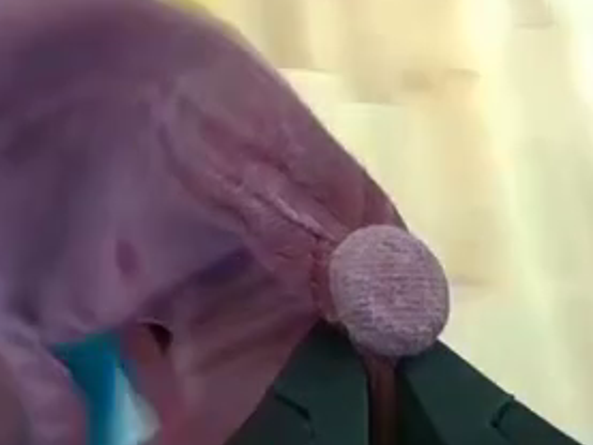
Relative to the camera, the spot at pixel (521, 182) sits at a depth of 18.8 in.
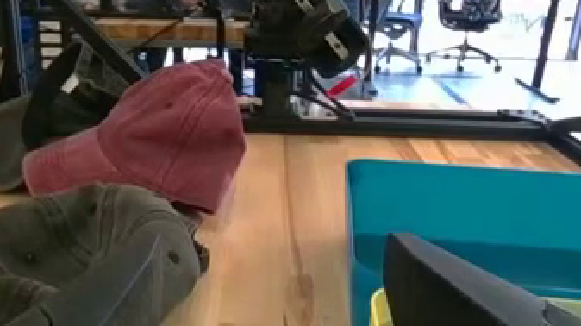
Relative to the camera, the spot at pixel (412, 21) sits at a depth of 142.1 in.
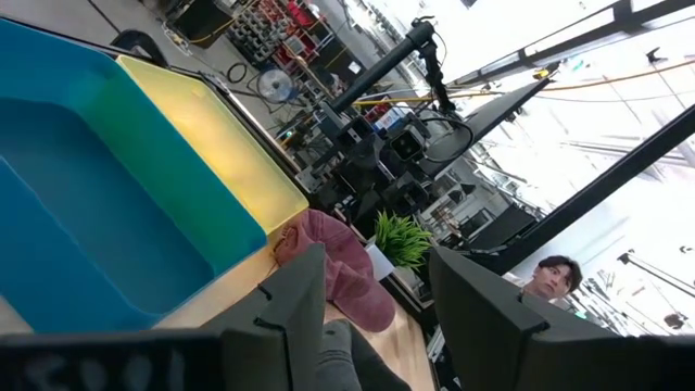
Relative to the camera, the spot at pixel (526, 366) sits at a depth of 2.4 in.
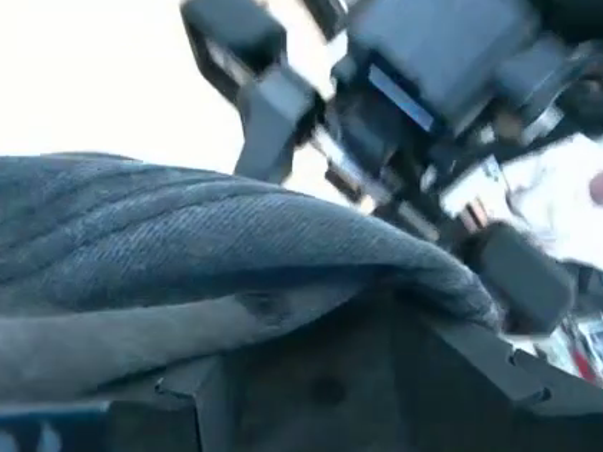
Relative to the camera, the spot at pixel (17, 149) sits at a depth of 7.3 in.
